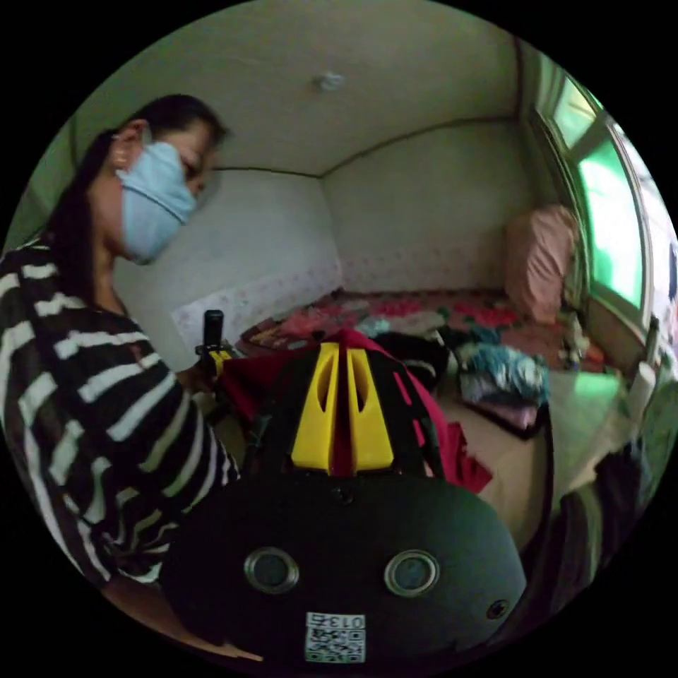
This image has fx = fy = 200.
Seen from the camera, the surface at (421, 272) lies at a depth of 84.7 in.
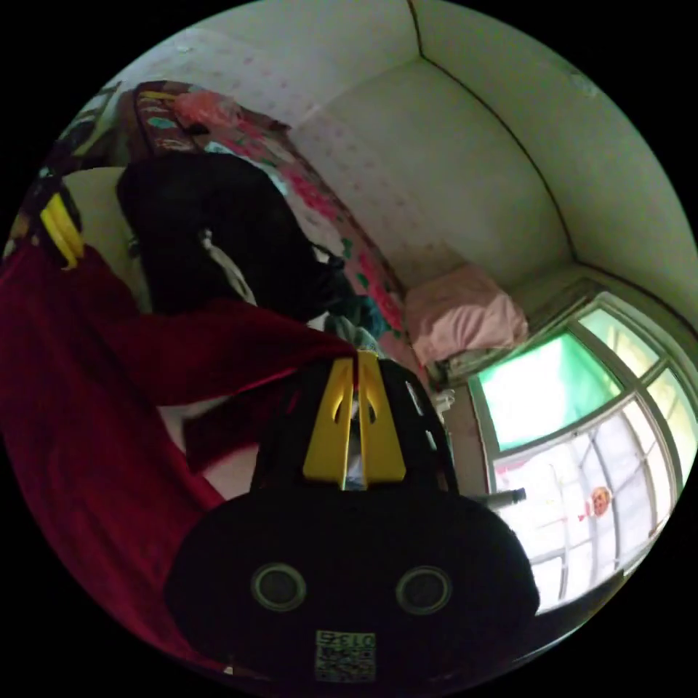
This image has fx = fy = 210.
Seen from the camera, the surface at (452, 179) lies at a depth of 47.7 in.
